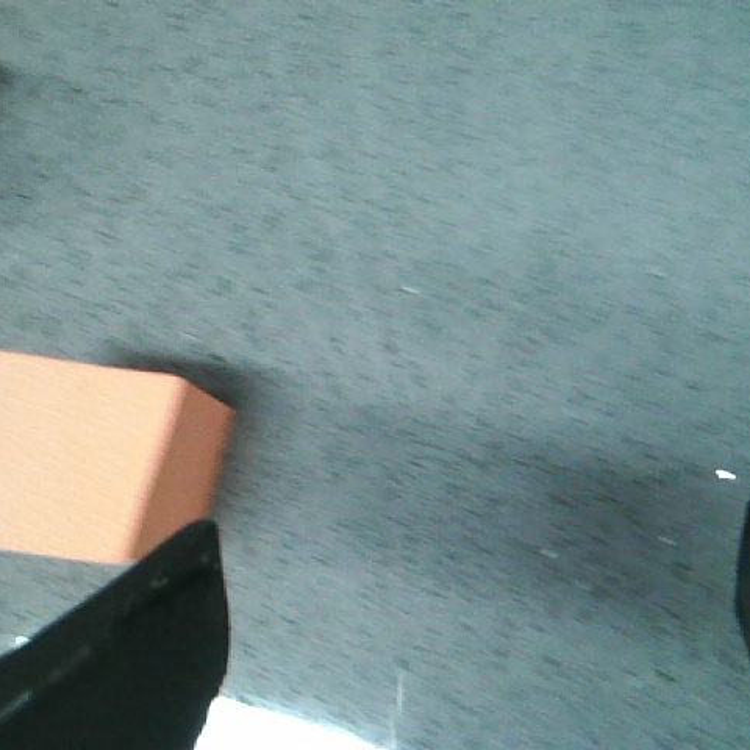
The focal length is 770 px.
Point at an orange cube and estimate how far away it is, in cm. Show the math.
Position in the image: (96, 460)
Opposite edges: (82, 558), (109, 368)
Apparent span = √((109 − 82)² + (558 − 368)²) = 192 px
True span ≈ 5.8 cm
Depth = focal length × true span ÷ apparent span = 770 × 5.8 ÷ 192 = 23.3 cm
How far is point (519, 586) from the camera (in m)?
0.29
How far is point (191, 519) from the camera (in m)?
0.28
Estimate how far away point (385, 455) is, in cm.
30.1
